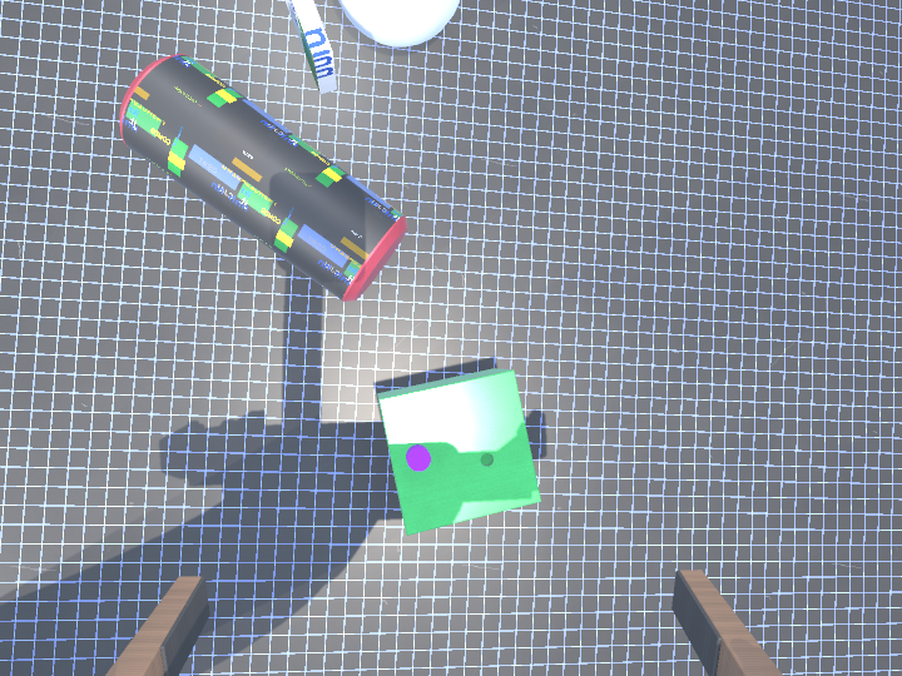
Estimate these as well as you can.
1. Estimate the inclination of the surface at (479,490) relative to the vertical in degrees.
90
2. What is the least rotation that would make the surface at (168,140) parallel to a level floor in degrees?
35
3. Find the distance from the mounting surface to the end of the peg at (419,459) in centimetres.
0.9
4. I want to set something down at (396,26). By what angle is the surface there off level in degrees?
77
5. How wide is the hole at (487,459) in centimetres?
0.6
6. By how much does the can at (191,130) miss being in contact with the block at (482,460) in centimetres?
5.0
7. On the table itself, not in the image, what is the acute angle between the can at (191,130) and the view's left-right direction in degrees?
36
